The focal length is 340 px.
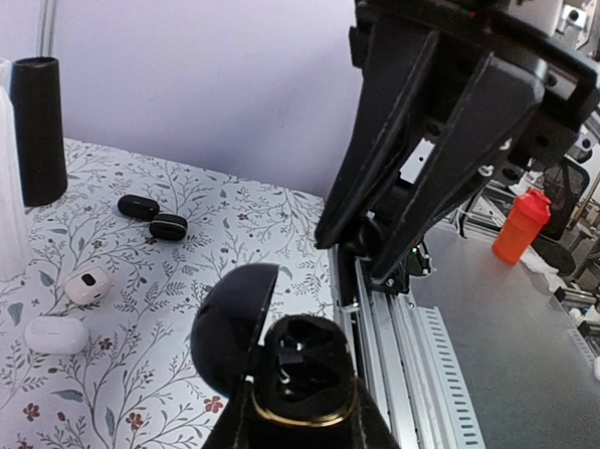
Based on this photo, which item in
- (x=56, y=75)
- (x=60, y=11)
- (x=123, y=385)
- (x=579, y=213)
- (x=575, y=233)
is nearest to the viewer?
(x=123, y=385)

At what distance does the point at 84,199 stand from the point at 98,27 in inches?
15.38

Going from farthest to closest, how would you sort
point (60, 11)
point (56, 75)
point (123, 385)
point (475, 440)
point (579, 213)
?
point (579, 213)
point (60, 11)
point (56, 75)
point (475, 440)
point (123, 385)

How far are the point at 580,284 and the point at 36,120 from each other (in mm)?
3785

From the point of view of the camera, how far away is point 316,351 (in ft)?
0.271

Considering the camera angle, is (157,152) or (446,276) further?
(157,152)

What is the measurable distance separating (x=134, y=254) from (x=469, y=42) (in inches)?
16.79

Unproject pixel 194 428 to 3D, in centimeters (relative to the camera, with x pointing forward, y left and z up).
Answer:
(25.0, 9.0, -17.5)

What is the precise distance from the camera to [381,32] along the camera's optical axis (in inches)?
3.86

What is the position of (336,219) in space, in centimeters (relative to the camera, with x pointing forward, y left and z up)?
(10.4, -1.1, 0.2)

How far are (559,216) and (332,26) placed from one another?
7.239 feet

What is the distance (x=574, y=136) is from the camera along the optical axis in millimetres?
95

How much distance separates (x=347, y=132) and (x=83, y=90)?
23.24 inches

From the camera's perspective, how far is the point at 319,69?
0.603m

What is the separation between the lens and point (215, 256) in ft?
1.481

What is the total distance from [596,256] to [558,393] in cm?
311.4

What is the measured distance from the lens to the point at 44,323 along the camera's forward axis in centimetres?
25.5

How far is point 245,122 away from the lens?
0.661m

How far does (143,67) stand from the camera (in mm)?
601

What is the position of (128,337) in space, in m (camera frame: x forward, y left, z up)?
(0.305, 0.174, -0.114)

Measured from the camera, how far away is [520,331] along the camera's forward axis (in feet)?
1.550

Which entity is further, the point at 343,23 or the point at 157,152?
the point at 157,152
